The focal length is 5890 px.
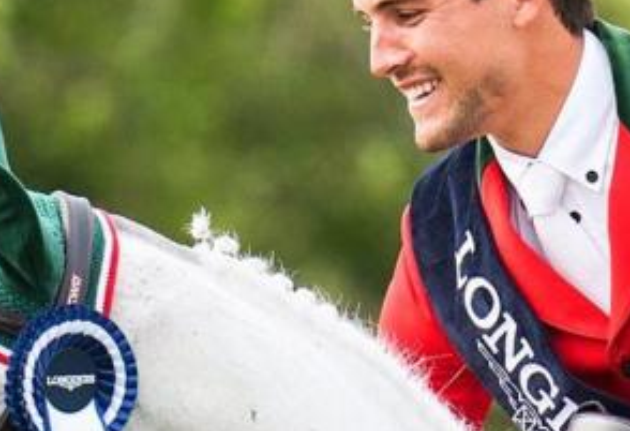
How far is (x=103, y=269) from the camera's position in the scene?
9230 millimetres

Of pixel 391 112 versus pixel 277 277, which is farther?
pixel 391 112

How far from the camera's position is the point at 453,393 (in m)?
11.5

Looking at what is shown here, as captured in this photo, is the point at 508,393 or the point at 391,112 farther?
the point at 391,112

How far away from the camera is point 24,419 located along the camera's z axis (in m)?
8.95

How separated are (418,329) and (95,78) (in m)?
43.7

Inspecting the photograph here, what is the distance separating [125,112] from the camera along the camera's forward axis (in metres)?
54.5

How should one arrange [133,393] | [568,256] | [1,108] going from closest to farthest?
[133,393], [568,256], [1,108]

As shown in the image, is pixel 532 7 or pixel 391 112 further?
pixel 391 112

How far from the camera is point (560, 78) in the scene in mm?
10622

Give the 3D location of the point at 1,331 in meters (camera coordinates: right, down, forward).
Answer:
(-0.48, 0.18, 9.06)

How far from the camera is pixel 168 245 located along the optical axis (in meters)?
9.50

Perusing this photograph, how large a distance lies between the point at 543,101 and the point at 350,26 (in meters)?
42.4

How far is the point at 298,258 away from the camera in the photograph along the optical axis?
54316mm

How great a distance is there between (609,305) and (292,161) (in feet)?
153

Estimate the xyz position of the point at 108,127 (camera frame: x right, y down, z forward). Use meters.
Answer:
(-1.88, -0.80, 53.68)

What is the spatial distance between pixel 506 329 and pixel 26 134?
139 feet

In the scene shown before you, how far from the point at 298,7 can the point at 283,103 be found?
1652 mm

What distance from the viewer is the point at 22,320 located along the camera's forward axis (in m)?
9.07

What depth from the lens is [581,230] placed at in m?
10.7

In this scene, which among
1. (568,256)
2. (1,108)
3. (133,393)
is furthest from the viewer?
(1,108)

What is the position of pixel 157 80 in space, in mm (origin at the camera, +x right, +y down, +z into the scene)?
(-1486, -1274, 55588)

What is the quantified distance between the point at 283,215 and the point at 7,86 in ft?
15.2
